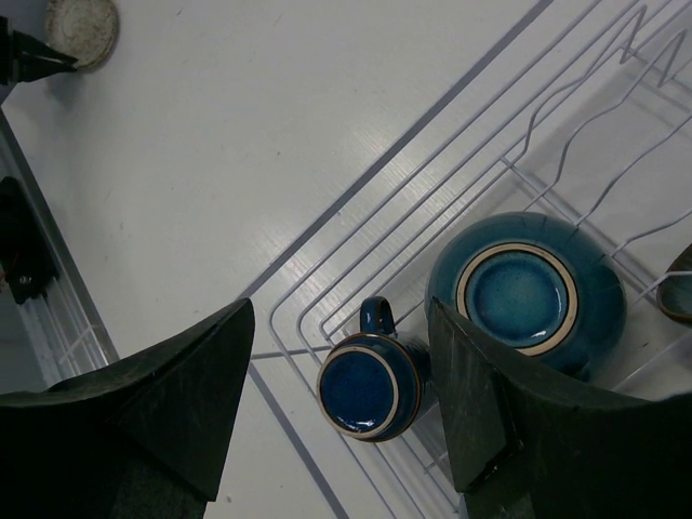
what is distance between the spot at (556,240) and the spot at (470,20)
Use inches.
roughly 10in
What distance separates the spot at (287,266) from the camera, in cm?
The depth is 40cm.
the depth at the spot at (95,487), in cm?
Around 6cm.
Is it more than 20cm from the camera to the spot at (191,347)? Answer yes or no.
No.
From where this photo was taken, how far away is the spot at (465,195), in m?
0.34m from the camera.
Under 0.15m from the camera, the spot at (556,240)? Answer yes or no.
No.
